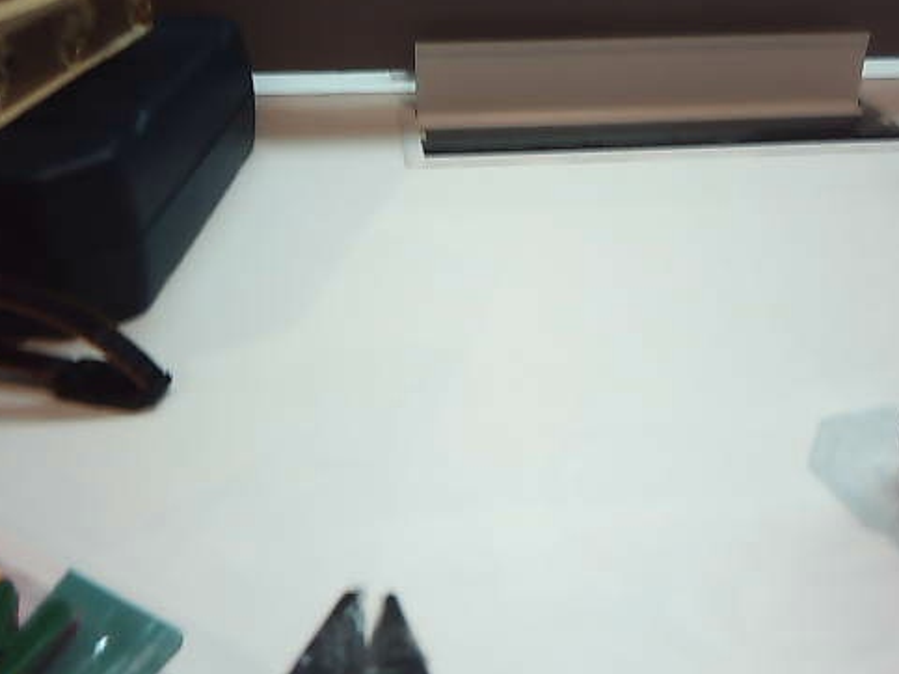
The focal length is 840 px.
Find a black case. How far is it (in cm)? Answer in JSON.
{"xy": [88, 196], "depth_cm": 38.3}
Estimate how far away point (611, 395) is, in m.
0.380
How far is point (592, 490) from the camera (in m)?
0.332
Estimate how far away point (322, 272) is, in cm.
47.0
